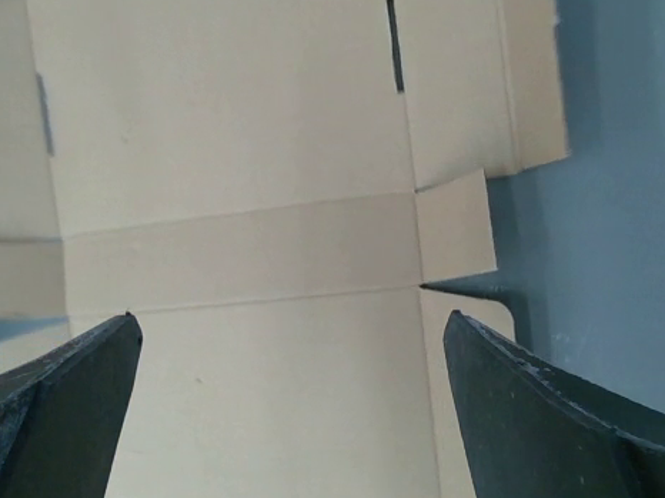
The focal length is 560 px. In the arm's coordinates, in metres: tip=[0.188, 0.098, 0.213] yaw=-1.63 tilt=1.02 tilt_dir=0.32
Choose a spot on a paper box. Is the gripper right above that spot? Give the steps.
Paper box: pixel (234, 114)
Going straight down, the gripper lands at: (479, 296)
Error right in the image ≈ -0.157 m
Error up in the image ≈ 0.122 m
Image right, in the arm's axes = (cos(yaw), sin(yaw)) = (cos(-1.63), sin(-1.63)) = (-0.059, -0.998)
Image up, in the arm's axes = (-sin(yaw), cos(yaw)) = (0.998, -0.059)
Move = error right * image right + error up * image up = -0.157 * (-0.059, -0.998) + 0.122 * (0.998, -0.059) = (0.131, 0.149) m
Goal = tip + move = (0.188, 0.098) + (0.131, 0.149) = (0.319, 0.247) m
Length of the move = sqrt(0.131^2 + 0.149^2) = 0.198 m
Lined up (within 0.02 m)? 0.198 >= 0.02, so no
